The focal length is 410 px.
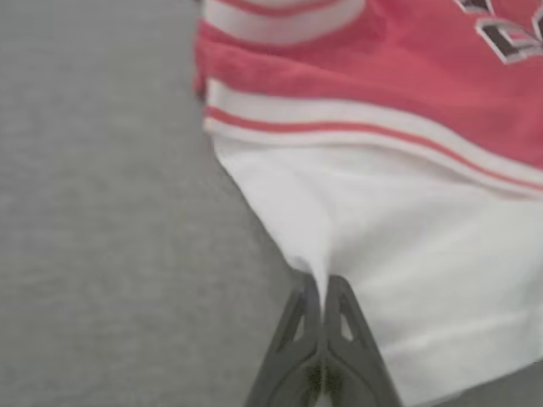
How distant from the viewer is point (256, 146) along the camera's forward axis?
0.15 metres

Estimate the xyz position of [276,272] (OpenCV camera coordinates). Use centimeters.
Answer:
(0.1, 2.1, 12.2)

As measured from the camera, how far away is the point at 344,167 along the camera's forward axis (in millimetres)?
144

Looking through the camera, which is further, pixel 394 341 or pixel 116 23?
pixel 116 23

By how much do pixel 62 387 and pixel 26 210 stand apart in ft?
0.17

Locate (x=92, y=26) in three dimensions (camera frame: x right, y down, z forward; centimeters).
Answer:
(-7.3, -7.3, 18.5)

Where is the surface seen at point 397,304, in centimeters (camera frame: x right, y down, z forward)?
(3.8, 3.0, 11.6)

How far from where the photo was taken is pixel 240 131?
5.88 inches

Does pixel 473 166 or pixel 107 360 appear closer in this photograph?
pixel 107 360

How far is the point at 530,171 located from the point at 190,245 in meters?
0.13

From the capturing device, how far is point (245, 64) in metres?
0.16

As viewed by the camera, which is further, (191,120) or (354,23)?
(354,23)

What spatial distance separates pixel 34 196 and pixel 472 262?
5.34 inches

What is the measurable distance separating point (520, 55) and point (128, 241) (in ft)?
0.61

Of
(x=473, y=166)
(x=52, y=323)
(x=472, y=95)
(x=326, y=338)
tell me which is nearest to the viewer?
(x=326, y=338)

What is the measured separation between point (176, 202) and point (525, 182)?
130mm

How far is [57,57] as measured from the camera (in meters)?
0.17

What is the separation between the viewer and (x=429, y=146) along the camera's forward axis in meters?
0.15

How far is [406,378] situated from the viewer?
10.5 cm

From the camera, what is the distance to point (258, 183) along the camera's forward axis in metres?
0.14

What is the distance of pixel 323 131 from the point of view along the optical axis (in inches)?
5.96

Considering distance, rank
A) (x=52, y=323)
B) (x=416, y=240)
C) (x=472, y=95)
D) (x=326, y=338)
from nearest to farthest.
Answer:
1. (x=326, y=338)
2. (x=52, y=323)
3. (x=416, y=240)
4. (x=472, y=95)
